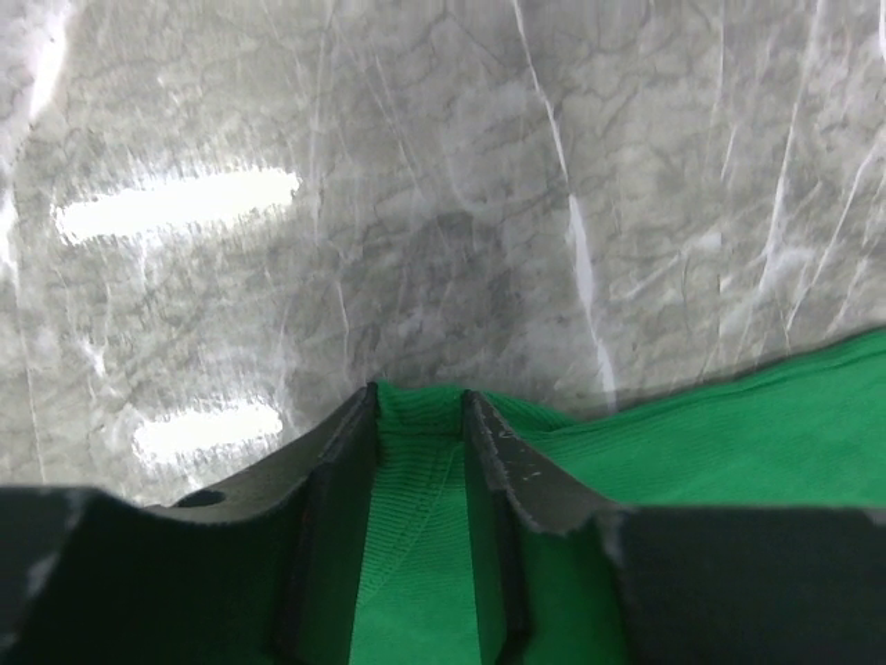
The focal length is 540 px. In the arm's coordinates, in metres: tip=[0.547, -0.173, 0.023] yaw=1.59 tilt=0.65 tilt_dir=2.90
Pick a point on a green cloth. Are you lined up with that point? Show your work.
Green cloth: at (785, 435)
Spot straight below the gripper: (417, 395)
Gap right in the picture: about 0.119 m
Gap up in the picture: about -0.018 m
Picture right, in the arm's axes = (cos(yaw), sin(yaw)) = (cos(1.59), sin(1.59)) = (-0.019, 1.000)
Picture up, in the arm's axes = (-sin(yaw), cos(yaw)) = (-1.000, -0.019)
Move = gap right * picture right + gap up * picture up = 0.119 * (-0.019, 1.000) + (-0.018) * (-1.000, -0.019) = (0.016, 0.119) m
New position = tip + move = (0.547, -0.173) + (0.016, 0.119) = (0.563, -0.054) m
Length of the move = sqrt(0.016^2 + 0.119^2) = 0.120 m
Lined up (within 0.02 m)? 0.120 >= 0.02, so no
